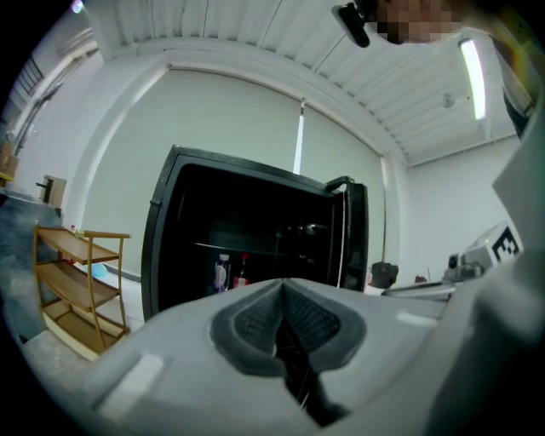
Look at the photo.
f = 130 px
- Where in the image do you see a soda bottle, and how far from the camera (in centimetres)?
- [243, 272], 42.5 centimetres
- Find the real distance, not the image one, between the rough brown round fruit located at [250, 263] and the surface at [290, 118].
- The camera can't see the rough brown round fruit from here.
